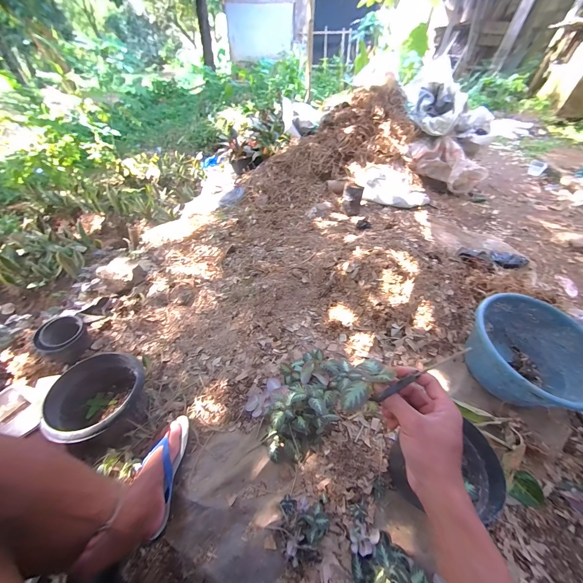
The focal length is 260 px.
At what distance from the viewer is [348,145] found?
1.844 meters

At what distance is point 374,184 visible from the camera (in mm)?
1701

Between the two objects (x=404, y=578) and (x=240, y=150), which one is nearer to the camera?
(x=404, y=578)

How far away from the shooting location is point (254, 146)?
216.5cm

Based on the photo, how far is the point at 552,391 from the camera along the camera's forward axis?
81.3 cm

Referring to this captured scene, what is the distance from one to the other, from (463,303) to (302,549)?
3.145 feet

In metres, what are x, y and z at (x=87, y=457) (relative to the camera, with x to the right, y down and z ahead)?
(-0.556, 0.454, 0.721)

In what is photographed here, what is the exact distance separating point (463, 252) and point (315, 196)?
0.923 m

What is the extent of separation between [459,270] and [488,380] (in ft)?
1.805

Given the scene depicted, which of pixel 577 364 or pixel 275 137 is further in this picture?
pixel 275 137

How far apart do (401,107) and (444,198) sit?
76.5cm

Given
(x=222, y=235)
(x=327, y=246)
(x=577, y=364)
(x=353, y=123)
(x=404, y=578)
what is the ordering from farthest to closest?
(x=353, y=123) → (x=222, y=235) → (x=327, y=246) → (x=577, y=364) → (x=404, y=578)

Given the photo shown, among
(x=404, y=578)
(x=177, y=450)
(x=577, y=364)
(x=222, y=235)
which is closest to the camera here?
(x=404, y=578)

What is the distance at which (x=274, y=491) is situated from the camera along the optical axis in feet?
2.097

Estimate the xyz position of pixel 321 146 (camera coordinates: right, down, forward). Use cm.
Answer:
(21.1, -101.9, 185.8)

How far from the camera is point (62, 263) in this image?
1.798 metres

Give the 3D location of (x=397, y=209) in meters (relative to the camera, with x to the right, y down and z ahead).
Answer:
(0.662, -0.513, 1.654)

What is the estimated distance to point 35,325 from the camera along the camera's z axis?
3.863 feet

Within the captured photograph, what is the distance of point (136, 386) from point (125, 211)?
2288 millimetres

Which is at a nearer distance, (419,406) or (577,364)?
(419,406)

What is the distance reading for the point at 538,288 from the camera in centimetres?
121.0

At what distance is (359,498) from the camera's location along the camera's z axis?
0.625 metres

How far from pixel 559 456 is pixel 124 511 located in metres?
1.068
